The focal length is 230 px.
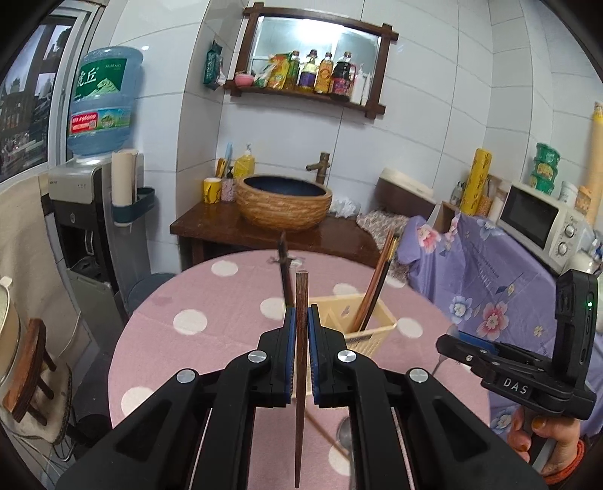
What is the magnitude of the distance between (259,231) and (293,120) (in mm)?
592

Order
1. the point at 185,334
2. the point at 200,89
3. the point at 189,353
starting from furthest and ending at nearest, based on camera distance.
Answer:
1. the point at 200,89
2. the point at 185,334
3. the point at 189,353

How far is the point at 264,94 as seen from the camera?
90.7 centimetres

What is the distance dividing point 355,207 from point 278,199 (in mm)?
518

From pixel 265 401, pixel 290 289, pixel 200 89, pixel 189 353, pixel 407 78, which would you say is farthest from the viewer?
pixel 407 78

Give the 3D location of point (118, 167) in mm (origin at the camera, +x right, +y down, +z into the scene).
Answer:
(-529, -246, 478)

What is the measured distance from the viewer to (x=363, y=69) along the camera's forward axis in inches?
32.37

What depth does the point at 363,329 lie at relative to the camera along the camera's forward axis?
32.5 cm

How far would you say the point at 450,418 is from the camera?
42 mm

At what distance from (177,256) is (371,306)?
834mm

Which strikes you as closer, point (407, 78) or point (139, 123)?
point (139, 123)

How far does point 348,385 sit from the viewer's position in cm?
6.6

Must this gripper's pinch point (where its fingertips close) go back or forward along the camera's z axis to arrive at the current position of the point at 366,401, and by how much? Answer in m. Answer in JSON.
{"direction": "back", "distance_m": 0.077}

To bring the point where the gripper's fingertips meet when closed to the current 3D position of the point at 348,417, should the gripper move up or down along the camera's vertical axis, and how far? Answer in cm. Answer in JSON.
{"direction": "down", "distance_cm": 21.9}

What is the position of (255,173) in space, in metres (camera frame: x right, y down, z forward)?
(-0.232, -0.399, 1.097)

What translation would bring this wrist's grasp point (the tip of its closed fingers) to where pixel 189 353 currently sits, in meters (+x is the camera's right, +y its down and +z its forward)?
(-0.194, 0.139, 0.208)

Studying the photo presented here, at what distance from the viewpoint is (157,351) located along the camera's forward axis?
1.049 feet

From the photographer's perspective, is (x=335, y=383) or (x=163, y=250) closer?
(x=335, y=383)

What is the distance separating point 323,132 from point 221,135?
1.668 feet

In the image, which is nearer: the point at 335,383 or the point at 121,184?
the point at 335,383

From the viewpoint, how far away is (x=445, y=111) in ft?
2.933

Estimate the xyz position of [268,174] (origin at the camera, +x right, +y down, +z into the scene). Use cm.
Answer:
(-15.3, -36.1, 102.2)

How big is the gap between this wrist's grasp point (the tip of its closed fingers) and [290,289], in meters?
0.144

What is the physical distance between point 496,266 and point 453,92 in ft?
3.103

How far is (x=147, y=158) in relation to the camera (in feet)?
2.202

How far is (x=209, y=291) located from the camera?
48.8 centimetres

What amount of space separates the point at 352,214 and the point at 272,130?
570 mm
